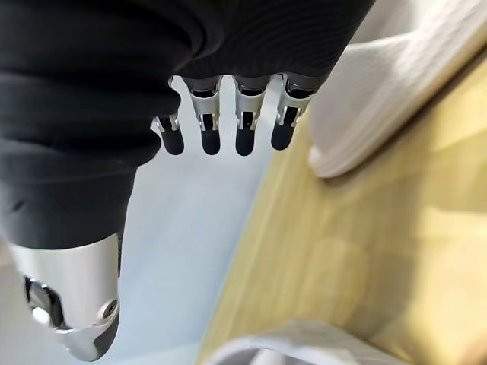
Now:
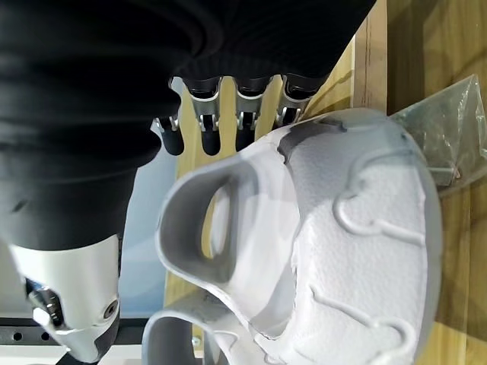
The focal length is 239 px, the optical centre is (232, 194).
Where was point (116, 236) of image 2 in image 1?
on the gripper
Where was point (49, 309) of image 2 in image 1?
on the gripper
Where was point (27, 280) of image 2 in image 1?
on the gripper
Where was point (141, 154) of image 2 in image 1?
on the gripper
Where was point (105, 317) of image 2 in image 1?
on the gripper
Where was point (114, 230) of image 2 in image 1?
on the gripper
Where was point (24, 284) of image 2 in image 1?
on the gripper
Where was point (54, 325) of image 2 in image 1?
on the gripper
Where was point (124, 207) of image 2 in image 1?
on the gripper
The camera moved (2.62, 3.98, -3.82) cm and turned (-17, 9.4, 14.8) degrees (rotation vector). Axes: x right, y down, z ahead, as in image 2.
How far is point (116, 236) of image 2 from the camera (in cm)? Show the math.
Same point in image 1: it moves with the camera, so can't triangulate
Estimated depth ~ 6.6 cm
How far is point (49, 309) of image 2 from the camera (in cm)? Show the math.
Same point in image 1: it moves with the camera, so can't triangulate
Estimated depth ~ 6.6 cm
